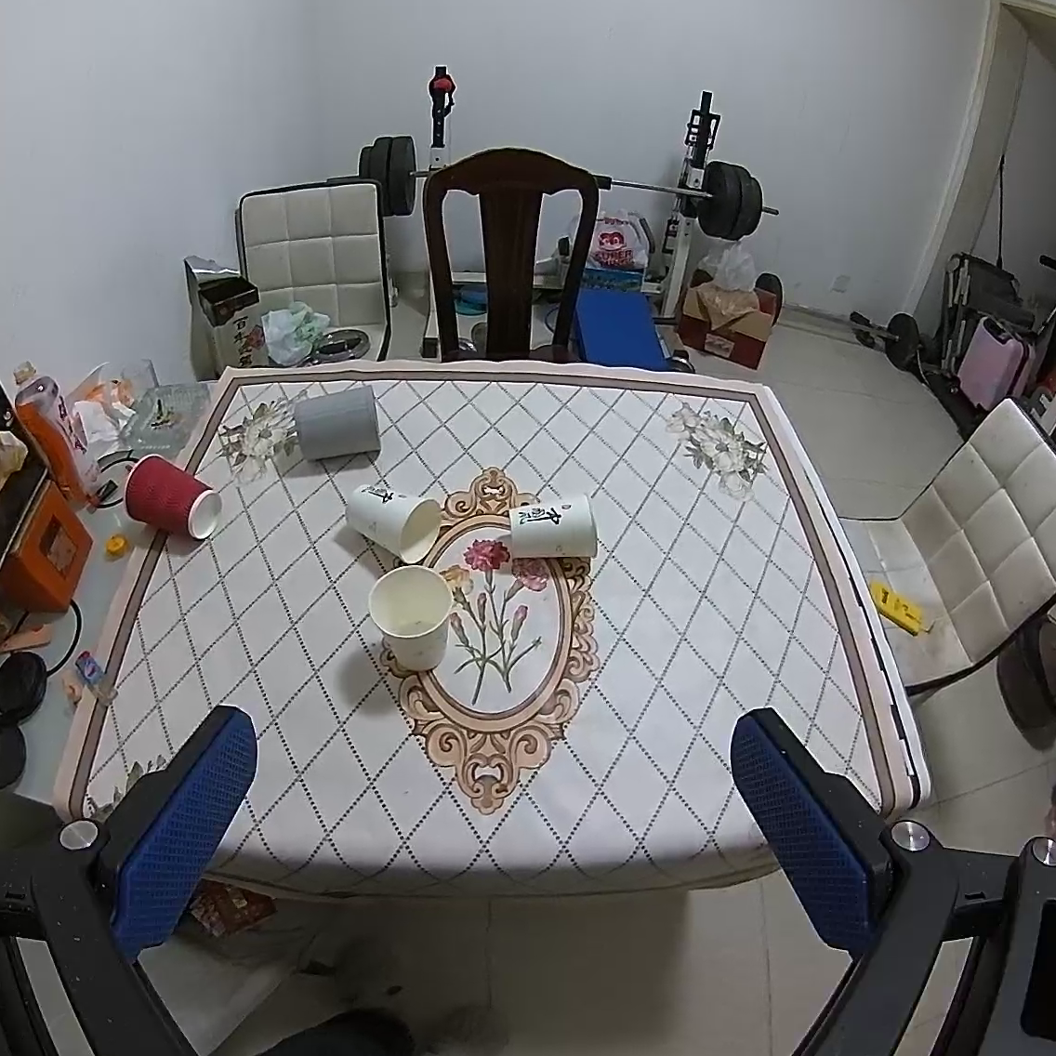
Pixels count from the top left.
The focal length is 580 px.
Would cropping away the left half of the photo leave the grey cylindrical cup at (334, 426) in it?

no

Which direction, left or right, must x grow across the image so that the grey cylindrical cup at (334, 426) gets a smaller x than the red ribbed paper cup at (163, 497)?

left

Reading the image from its top edge downward, does the grey cylindrical cup at (334, 426) come before the white paper cup at (411, 602)?

yes

Excluding the object nearer the left edge of the view, which one remains, the white paper cup at (411, 602) or the red ribbed paper cup at (163, 497)?

the white paper cup

